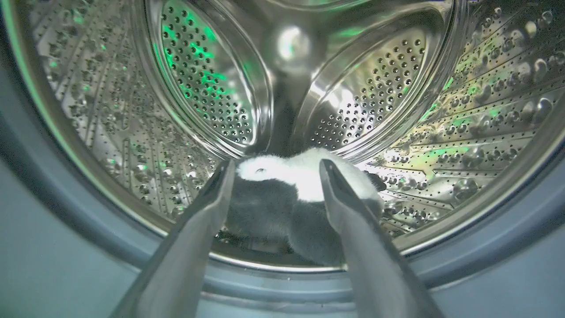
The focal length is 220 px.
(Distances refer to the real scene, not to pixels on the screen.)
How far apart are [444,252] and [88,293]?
22.7 cm

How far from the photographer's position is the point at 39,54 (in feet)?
0.40

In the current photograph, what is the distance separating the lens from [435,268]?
0.478 ft

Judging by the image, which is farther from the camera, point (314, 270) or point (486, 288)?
point (314, 270)

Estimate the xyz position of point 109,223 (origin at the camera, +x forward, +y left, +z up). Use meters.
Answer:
(0.147, 0.118, -0.048)

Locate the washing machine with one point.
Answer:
[397,110]

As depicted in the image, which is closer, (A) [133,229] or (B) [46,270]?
(B) [46,270]

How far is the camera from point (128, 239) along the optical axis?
6.00 inches

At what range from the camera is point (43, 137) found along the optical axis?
0.12 m

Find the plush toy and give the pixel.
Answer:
[304,176]

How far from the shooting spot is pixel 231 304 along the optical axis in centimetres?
16.2

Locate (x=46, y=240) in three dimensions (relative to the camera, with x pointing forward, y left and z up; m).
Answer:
(0.109, 0.124, -0.046)

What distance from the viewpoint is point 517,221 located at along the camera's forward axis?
0.12m

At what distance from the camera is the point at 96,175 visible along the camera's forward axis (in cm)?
14.9

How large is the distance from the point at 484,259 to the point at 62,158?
275 millimetres

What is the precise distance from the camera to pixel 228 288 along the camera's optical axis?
0.566ft

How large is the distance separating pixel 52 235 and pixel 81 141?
2.50 inches

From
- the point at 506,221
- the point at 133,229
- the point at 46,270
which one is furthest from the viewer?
the point at 133,229

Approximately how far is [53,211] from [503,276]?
0.865ft
